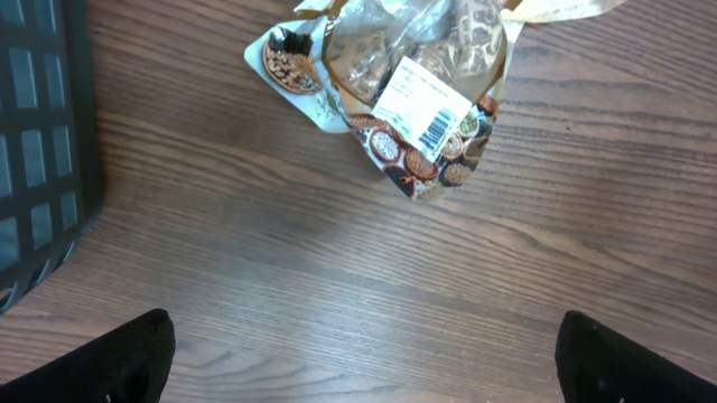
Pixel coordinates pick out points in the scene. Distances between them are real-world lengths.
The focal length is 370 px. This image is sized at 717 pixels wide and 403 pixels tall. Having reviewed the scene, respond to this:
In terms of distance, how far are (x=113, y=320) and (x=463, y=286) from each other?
0.277 m

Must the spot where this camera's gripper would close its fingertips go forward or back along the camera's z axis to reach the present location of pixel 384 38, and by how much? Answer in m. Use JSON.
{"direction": "forward", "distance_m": 0.099}

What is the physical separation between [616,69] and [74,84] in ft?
1.131

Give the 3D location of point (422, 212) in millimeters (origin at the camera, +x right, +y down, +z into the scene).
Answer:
(46, 7, 270)

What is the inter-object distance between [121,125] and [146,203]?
55mm

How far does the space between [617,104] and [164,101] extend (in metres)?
0.312

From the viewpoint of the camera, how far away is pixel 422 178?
0.214 metres

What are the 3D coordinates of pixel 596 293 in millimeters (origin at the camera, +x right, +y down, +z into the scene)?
(194, 75, 296)

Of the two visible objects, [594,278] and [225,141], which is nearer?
[225,141]

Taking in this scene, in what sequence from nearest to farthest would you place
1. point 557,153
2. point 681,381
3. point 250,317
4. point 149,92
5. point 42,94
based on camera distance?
point 681,381, point 42,94, point 149,92, point 557,153, point 250,317

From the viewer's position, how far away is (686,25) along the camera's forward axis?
24.2 centimetres

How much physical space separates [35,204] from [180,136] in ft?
0.303

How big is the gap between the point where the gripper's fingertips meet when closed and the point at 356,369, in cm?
23.6

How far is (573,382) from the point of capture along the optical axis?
8.3cm

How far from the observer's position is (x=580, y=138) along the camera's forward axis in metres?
0.260

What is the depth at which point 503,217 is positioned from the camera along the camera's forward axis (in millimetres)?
274

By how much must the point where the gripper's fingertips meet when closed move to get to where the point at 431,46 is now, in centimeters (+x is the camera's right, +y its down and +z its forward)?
(4.0, -11.9, 10.4)

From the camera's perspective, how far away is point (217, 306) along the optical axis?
283 millimetres

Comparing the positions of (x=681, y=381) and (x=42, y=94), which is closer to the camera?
(x=681, y=381)

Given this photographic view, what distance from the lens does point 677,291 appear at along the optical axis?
0.299 m

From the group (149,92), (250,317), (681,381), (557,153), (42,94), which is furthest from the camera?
(250,317)

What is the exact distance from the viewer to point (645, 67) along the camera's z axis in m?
0.248

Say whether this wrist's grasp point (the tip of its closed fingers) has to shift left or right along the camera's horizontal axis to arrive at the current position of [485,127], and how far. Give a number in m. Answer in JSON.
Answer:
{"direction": "right", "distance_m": 0.074}

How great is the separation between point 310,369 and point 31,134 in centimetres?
24.6

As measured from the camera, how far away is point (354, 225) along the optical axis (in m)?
0.270

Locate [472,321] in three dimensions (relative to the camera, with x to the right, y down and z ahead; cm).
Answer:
(9.2, 9.8, 29.8)
